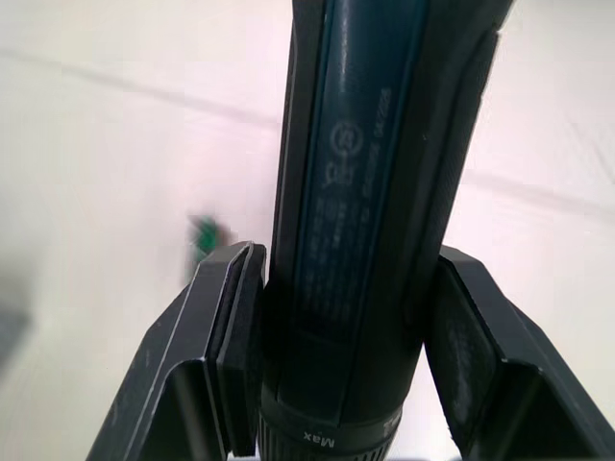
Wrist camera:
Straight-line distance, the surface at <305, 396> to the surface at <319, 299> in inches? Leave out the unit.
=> 1.0
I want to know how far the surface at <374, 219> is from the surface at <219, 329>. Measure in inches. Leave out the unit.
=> 1.3
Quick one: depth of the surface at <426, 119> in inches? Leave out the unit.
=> 2.4
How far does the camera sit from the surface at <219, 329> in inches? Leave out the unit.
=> 2.5
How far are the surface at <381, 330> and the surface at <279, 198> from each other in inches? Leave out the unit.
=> 1.3
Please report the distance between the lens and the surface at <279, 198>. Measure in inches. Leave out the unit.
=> 3.0
